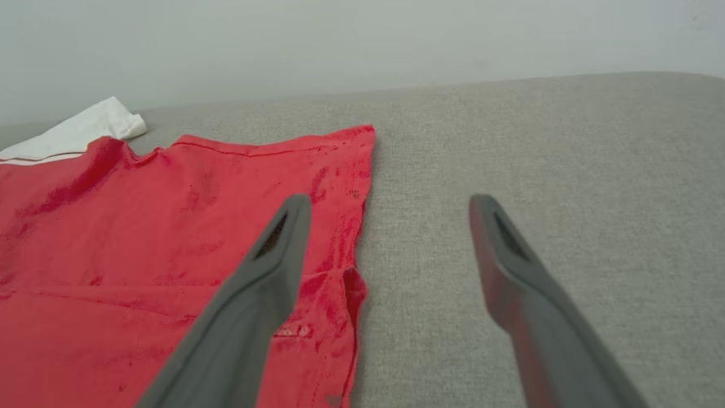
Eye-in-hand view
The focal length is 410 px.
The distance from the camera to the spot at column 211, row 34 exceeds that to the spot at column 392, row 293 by 333 millimeters.
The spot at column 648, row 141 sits 288 millimeters from the camera.
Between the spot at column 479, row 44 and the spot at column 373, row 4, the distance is 151 millimeters.
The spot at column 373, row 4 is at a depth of 506 millimeters.
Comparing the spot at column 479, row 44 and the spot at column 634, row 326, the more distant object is the spot at column 479, row 44.
